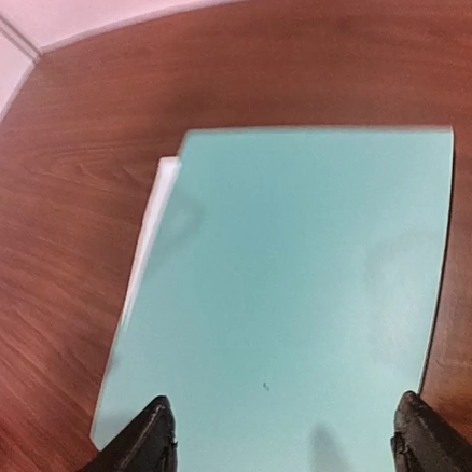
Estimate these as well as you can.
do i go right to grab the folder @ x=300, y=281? Yes.
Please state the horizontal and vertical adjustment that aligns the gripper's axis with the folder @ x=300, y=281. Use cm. Right by 1.4 centimetres, down by 5.3 centimetres.
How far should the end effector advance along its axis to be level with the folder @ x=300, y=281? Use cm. 15.0 centimetres.
